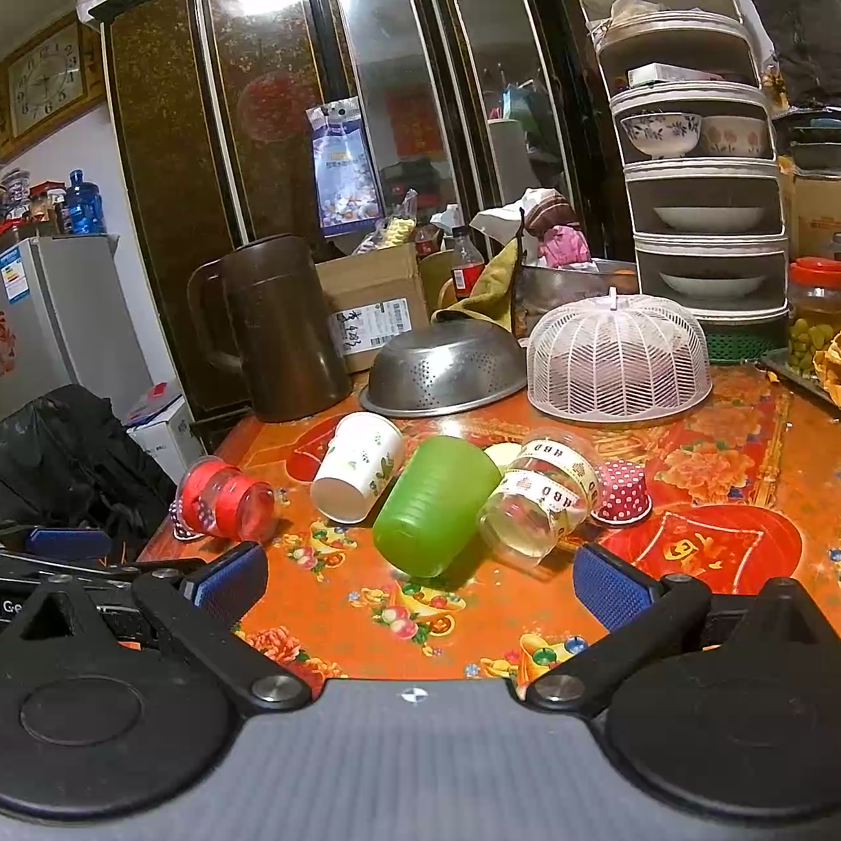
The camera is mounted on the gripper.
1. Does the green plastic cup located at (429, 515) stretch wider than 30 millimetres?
Yes
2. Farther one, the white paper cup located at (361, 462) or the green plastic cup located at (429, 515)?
The white paper cup
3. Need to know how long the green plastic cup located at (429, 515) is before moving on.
Around 98 millimetres
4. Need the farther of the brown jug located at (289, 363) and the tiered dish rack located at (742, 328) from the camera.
The brown jug
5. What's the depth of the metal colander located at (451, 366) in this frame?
Around 592 millimetres
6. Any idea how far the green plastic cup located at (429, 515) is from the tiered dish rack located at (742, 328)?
Around 491 millimetres
